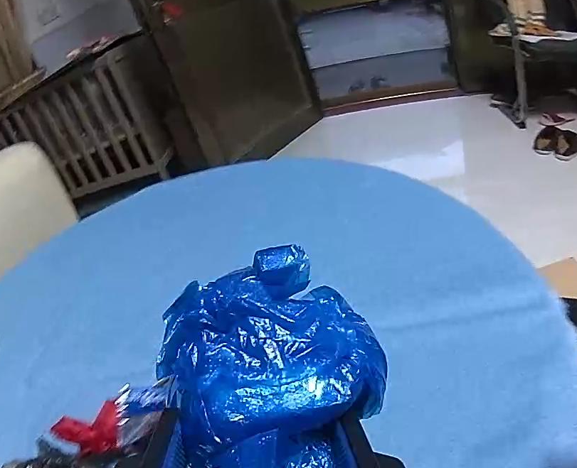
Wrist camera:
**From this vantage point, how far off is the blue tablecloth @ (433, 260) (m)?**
about 0.44 m

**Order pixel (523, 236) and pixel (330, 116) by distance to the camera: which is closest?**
pixel (523, 236)

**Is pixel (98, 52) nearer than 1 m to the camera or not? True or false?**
false

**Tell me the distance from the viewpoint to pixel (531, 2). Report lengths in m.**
about 1.87 m

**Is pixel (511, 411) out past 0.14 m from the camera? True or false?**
true

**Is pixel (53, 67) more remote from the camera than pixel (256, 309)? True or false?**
true

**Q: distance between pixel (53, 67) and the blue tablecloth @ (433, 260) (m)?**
about 2.82 m

